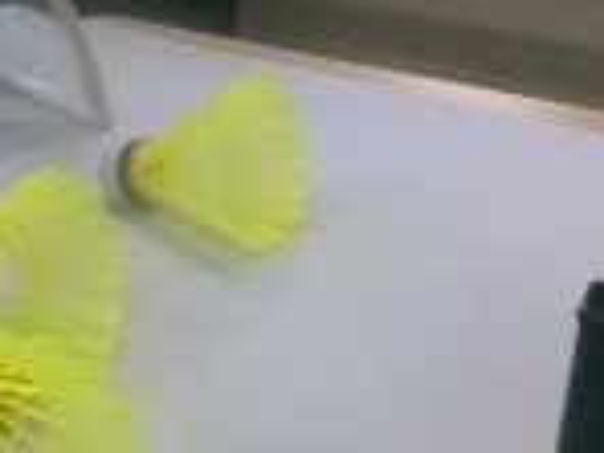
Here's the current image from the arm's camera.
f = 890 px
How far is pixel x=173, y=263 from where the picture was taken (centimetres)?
About 32 cm.

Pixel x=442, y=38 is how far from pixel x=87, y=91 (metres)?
About 1.43 m apart.

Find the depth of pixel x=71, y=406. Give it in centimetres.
Approximately 19 cm.

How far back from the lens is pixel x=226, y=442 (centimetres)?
About 24 cm from the camera.

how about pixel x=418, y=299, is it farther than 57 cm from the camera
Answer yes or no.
no

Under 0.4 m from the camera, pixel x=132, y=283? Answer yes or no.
yes

